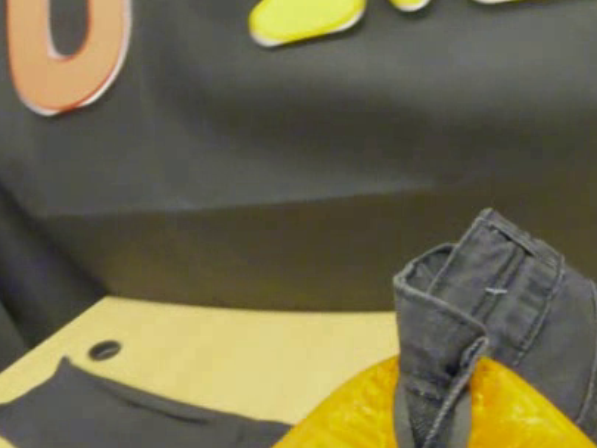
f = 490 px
- I need to know: is the surface at (354,350) nearer the camera than the surface at (102,301) is?
(A) No
(B) Yes
- B
- Work out how far the surface at (379,149) is from the surface at (199,215).
(A) 234 millimeters
(B) 122 millimeters
- A
- How much distance separates the camera from the surface at (375,273)?
(A) 517 millimeters
(B) 812 millimeters
(C) 329 millimeters
- A
- depth from camera for the surface at (199,215)
(A) 1134 millimeters
(B) 545 millimeters
(C) 2360 millimeters
- B
- Distance of the surface at (379,149) from the lens?
(A) 890 millimeters
(B) 205 millimeters
(C) 1853 millimeters
(D) 427 millimeters
- D
- Find which of the surface at (112,24) and the surface at (378,100) lies farther from the camera.
(A) the surface at (112,24)
(B) the surface at (378,100)
- A
- Tell me how far it is between the surface at (375,273) and the surface at (102,301).
(A) 549 millimeters
(B) 276 millimeters
- A
- How far is the surface at (378,100) from the surface at (354,350)?
(A) 304 millimeters
(B) 610 millimeters
- A
